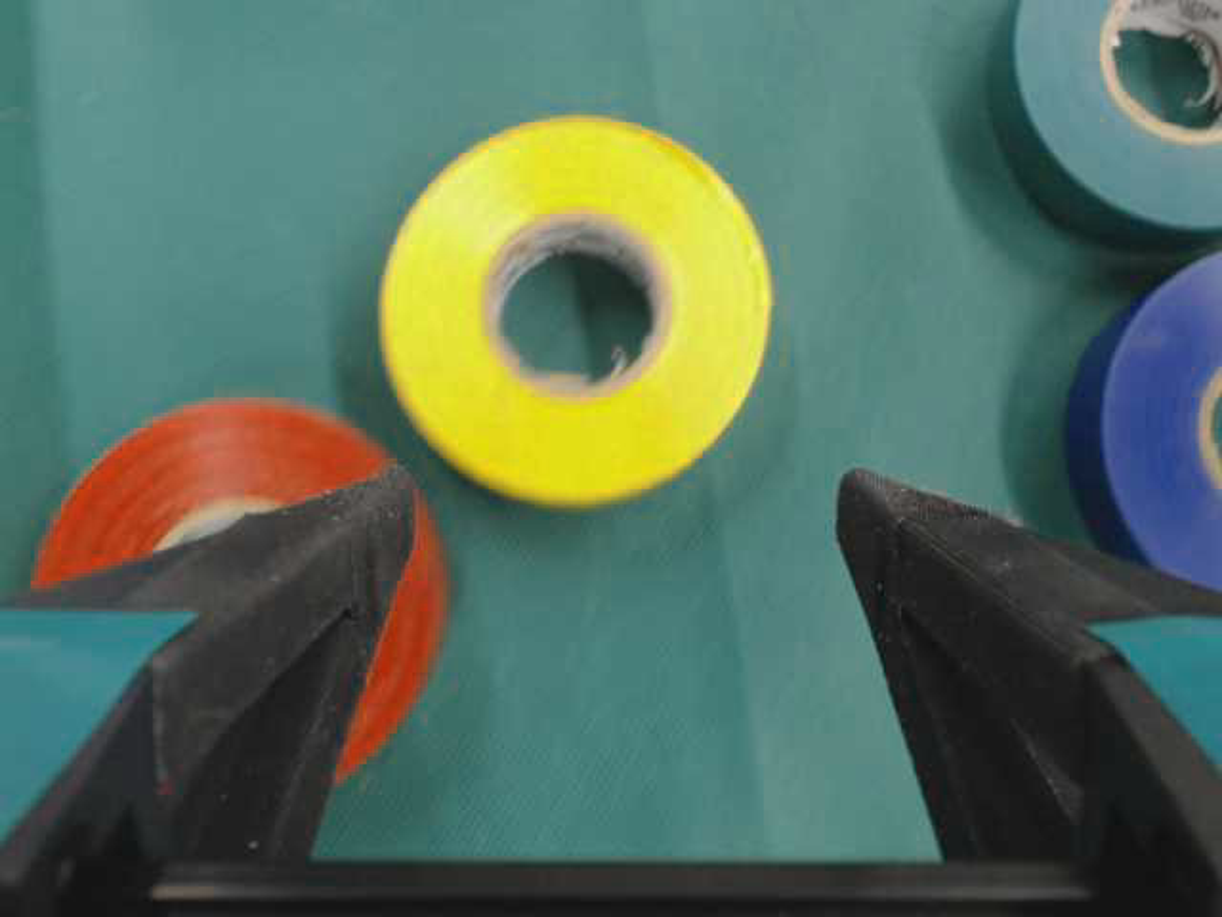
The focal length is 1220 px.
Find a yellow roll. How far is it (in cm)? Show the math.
Location: (596, 186)
Opposite edges: (436, 448), (713, 171)
Span in pixels = √((713 - 436)² + (448 - 171)²) = 392 px
Real span ≈ 7.6 cm
Distance = focal length × real span / span in pixels = 1220 × 7.6 / 392 = 23.7 cm
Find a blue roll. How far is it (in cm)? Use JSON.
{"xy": [1142, 457], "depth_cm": 23.1}
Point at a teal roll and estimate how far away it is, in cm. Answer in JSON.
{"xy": [1121, 176], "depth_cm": 23.8}
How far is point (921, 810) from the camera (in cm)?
23.7
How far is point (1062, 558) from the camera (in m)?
0.11
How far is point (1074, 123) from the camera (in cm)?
24.0
